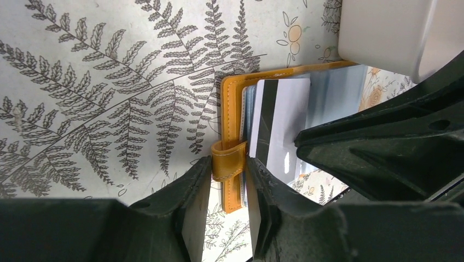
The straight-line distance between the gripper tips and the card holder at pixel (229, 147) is 10 millimetres.
